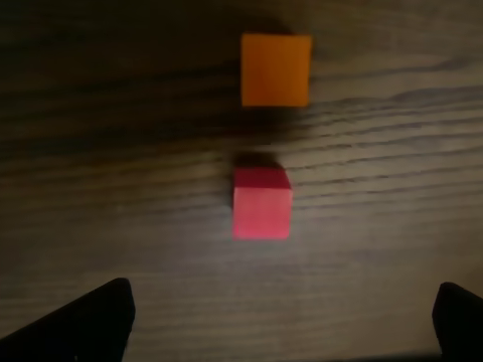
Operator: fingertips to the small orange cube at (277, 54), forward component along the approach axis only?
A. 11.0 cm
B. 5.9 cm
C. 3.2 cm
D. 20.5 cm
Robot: B
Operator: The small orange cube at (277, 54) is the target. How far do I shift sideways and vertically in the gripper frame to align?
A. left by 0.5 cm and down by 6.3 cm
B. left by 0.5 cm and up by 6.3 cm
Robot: B
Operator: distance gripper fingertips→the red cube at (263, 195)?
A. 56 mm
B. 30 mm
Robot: A
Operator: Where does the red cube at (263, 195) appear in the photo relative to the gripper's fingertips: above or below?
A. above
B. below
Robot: A
